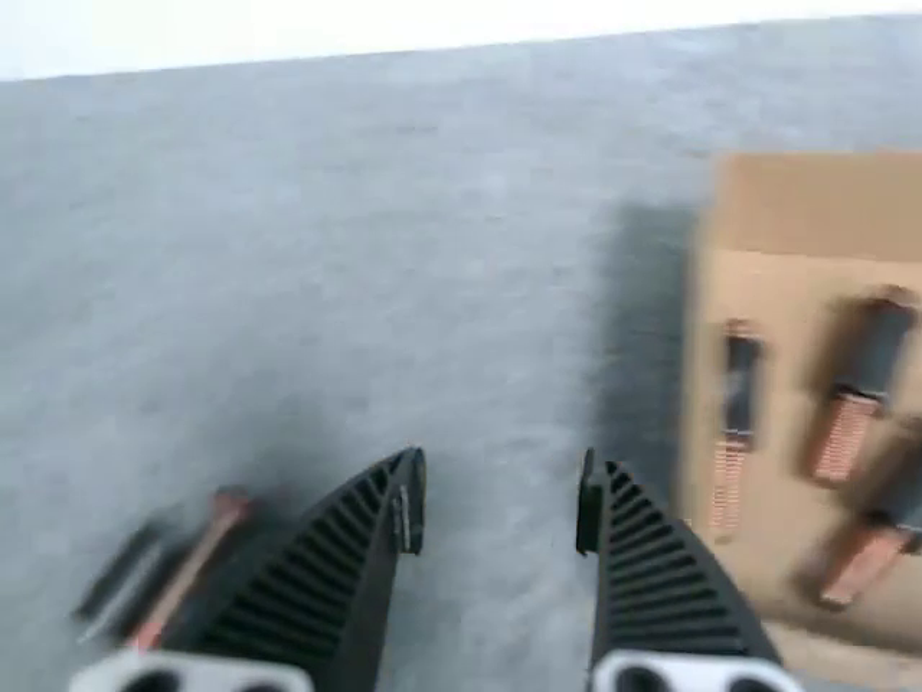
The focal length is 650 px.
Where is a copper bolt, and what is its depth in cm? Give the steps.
Location: (875, 551)
Endpoints: (836, 606), (892, 526)
Apparent size = sqrt((892 - 836)^2 + (606 - 526)^2) = 98 px
Actual size ≈ 2.8 cm
Distance from the camera = focal length * actual size / apparent size = 650 * 2.8 / 98 = 18.6 cm
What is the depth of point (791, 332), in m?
0.232
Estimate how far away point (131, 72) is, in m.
0.395
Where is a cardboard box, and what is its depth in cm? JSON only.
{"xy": [804, 231], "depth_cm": 23.9}
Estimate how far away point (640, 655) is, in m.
0.077
